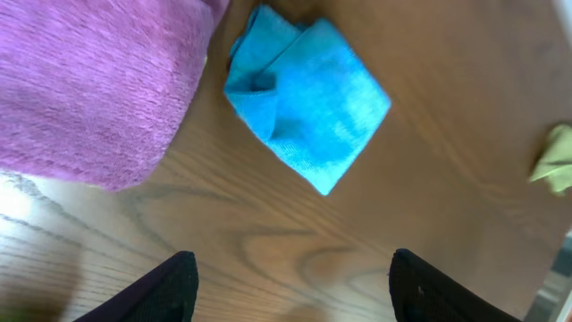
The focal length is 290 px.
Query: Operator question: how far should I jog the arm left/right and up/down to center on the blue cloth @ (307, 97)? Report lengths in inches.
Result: 0.7 inches right; 0.3 inches up
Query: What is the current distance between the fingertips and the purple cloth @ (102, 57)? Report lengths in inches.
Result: 6.3 inches
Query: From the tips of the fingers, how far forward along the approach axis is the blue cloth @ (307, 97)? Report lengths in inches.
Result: 8.0 inches
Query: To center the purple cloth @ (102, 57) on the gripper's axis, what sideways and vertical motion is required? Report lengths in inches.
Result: 4.2 inches left; 2.1 inches up
